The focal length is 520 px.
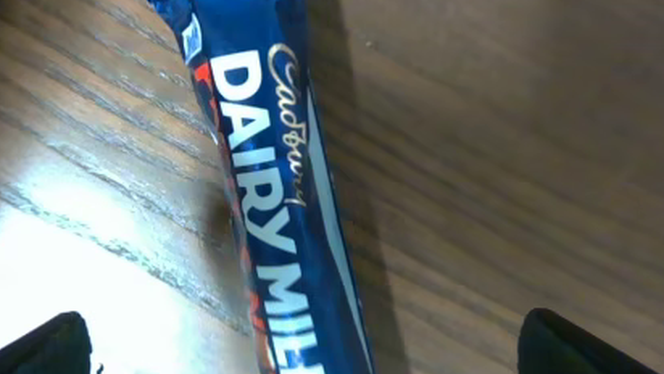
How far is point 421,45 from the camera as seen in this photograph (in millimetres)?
131

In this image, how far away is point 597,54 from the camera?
0.135 metres

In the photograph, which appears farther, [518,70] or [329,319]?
[518,70]

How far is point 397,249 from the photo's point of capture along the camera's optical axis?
0.137 metres

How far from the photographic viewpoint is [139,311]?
0.435 feet

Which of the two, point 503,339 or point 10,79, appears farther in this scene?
point 503,339

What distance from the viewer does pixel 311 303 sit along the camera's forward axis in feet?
0.350

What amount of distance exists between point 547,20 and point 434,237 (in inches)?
2.43

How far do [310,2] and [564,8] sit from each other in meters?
0.064

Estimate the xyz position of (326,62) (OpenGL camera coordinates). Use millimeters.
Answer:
(-1, 31, -129)

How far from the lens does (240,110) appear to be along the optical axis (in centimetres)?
10.0

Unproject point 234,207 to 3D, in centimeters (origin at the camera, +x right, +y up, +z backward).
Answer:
(-2.1, -0.4, -11.0)

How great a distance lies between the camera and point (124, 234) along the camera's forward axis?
0.130 metres

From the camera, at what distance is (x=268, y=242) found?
10.3 cm

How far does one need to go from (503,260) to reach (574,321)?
0.084ft

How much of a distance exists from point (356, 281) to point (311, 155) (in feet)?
0.139

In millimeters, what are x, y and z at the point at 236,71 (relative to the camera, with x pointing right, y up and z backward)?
(-19, 22, -99)

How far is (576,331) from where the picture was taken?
0.085 meters

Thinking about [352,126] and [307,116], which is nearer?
[307,116]

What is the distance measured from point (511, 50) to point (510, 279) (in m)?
0.059

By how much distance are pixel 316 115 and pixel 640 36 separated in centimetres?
8.6
